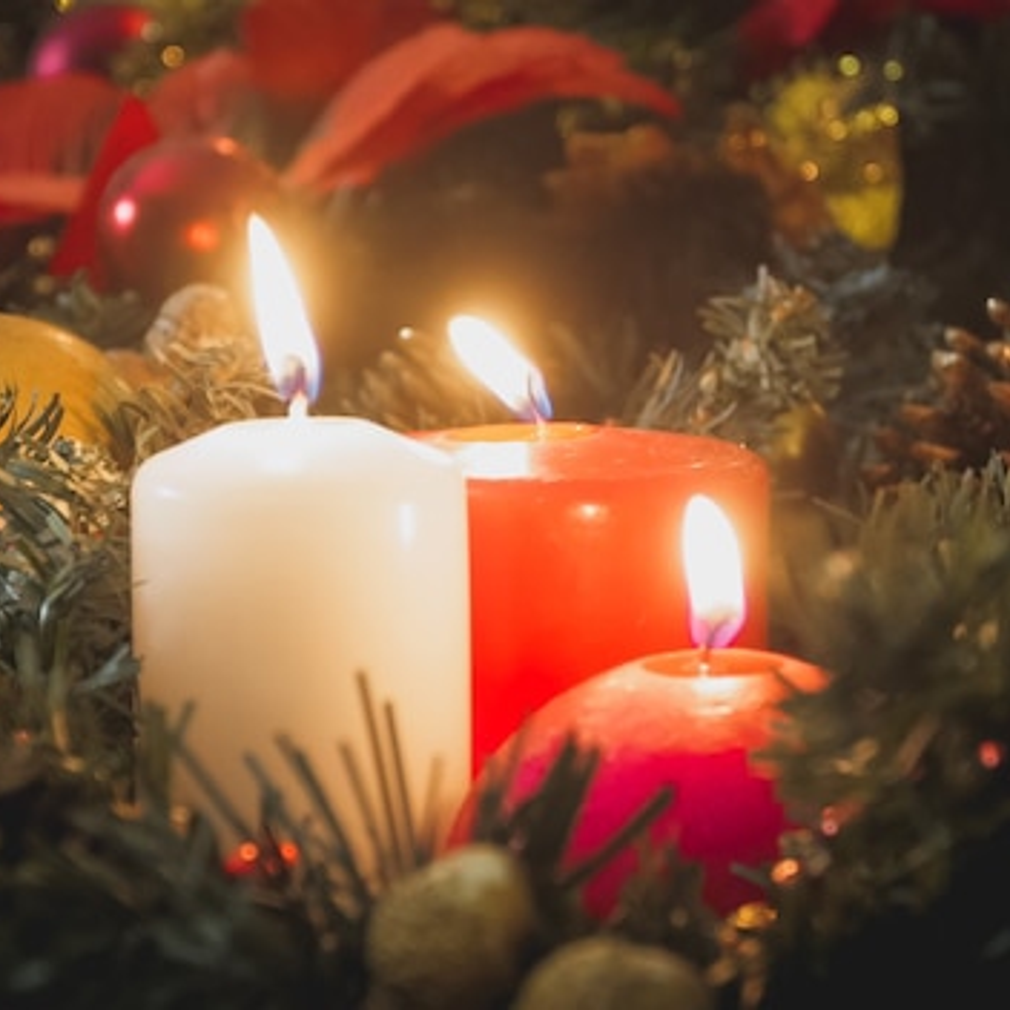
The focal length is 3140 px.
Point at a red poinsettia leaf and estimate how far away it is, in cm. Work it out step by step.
Pixel: (454, 96)
Edge pixels: (285, 170), (615, 53)
Span in pixels = sqrt((615 - 285)^2 + (170 - 53)^2) = 350 px
Real span ≈ 8.8 cm
Distance from the camera = focal length * real span / span in pixels = 3140 * 8.8 / 350 = 78.9 cm
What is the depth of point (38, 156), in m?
0.888
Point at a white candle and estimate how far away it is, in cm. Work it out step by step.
Pixel: (308, 589)
Edge pixels: (256, 222), (360, 853)
Span in pixels = sqrt((360 - 256)^2 + (853 - 222)^2) = 640 px
Real span ≈ 10.9 cm
Distance from the camera = focal length * real span / span in pixels = 3140 * 10.9 / 640 = 53.5 cm
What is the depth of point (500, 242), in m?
0.781
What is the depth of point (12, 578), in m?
0.571
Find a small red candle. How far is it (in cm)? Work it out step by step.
Pixel: (581, 546)
Edge pixels: (477, 764), (632, 431)
Span in pixels = sqrt((632 - 477)^2 + (764 - 431)^2) = 367 px
Real span ≈ 6.7 cm
Distance from the camera = focal length * real span / span in pixels = 3140 * 6.7 / 367 = 57.3 cm
